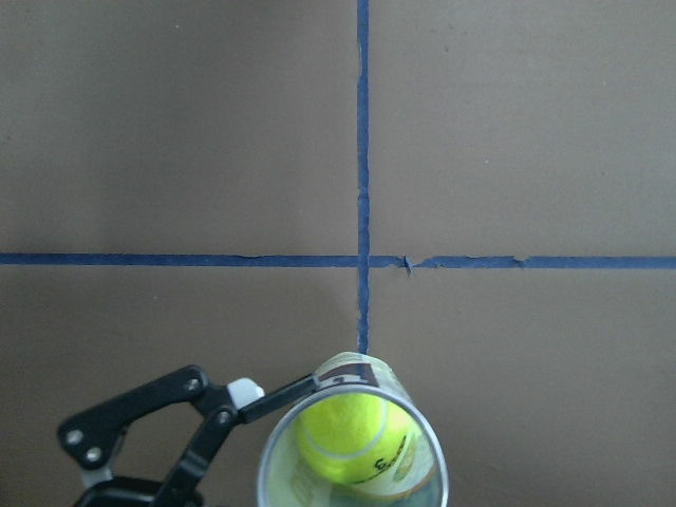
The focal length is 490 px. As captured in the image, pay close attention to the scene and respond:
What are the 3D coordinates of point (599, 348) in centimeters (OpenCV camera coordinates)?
(21.1, 7.8, 39.6)

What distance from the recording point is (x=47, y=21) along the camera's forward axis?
17.72 inches

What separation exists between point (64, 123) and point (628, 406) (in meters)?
0.538

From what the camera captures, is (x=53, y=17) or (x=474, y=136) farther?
(x=53, y=17)

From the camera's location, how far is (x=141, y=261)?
0.423m

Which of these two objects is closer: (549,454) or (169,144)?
(549,454)

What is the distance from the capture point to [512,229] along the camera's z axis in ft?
1.346

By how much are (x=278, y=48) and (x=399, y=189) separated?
0.168 m

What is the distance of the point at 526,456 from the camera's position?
39.0 centimetres

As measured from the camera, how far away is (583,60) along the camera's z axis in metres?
0.423

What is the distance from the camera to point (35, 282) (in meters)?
0.425

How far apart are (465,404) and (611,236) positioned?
0.185 m

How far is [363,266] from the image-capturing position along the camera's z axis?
0.413m

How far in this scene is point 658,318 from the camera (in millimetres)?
397

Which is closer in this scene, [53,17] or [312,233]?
[312,233]

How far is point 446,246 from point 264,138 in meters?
0.183

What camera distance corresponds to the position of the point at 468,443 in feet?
1.290

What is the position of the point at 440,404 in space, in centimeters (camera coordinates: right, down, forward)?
(8.3, 12.4, 39.8)

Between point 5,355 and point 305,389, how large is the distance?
336 mm

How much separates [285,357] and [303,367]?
17 millimetres

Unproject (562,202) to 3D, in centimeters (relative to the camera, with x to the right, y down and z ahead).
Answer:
(18.8, -4.2, 41.1)
